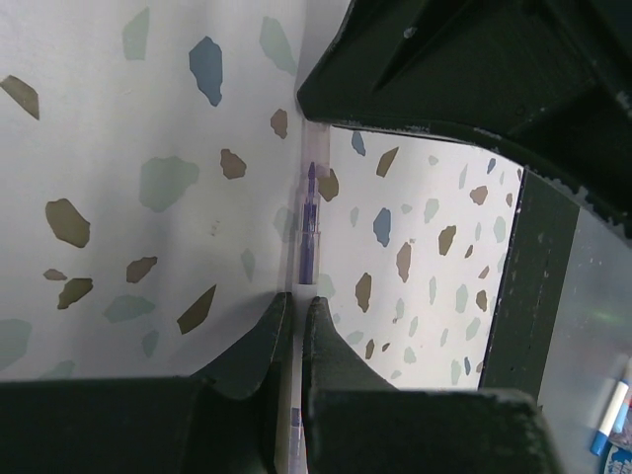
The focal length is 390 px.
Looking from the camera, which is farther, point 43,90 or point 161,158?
point 161,158

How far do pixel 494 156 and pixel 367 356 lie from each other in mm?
150

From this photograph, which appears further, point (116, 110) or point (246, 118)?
point (246, 118)

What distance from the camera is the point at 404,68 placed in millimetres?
104

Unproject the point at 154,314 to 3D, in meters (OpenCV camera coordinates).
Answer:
(-0.053, 0.023, 0.121)

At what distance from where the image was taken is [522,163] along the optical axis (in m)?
0.074

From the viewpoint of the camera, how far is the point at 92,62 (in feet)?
0.329

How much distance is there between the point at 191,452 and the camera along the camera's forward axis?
3.4 centimetres

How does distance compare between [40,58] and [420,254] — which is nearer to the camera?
[40,58]

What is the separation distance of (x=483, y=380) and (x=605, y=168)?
25.2 centimetres

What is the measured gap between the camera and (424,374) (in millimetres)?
230

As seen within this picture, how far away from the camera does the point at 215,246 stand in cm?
13.1

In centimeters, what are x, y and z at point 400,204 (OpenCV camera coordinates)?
(3.9, -1.7, 19.0)

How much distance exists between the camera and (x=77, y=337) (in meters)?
0.108

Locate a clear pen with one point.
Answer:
(308,232)

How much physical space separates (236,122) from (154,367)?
85 millimetres

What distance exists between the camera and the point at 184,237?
12.3cm

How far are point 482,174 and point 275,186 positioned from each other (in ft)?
0.499
